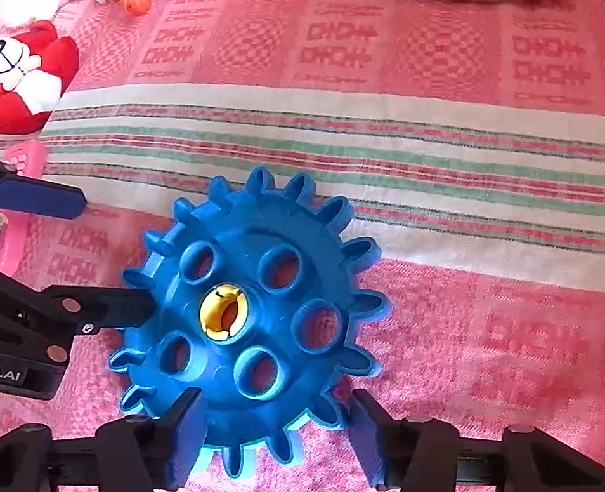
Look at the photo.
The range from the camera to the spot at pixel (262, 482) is 16.2 cm.
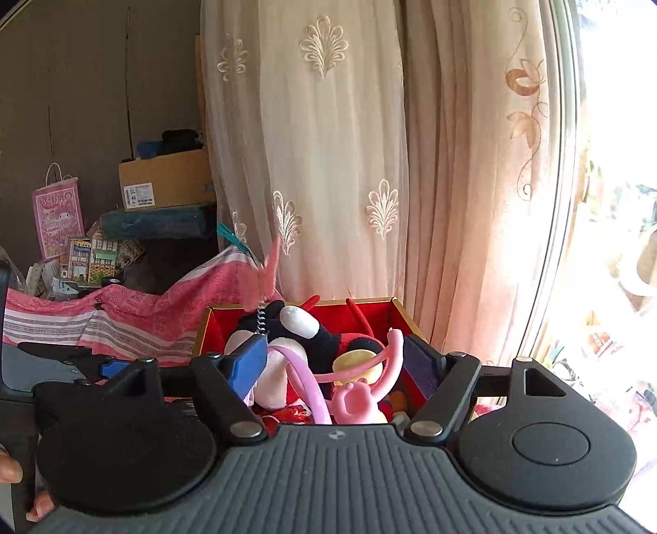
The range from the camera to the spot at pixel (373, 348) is 27.7 cm.
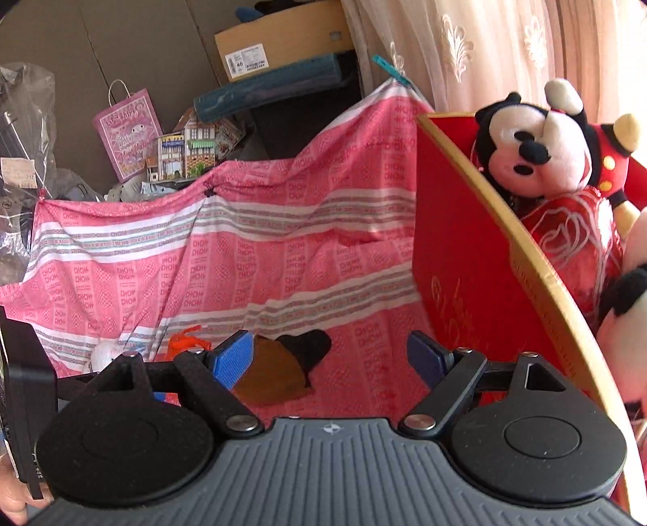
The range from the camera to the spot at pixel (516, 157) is 19.4 cm.
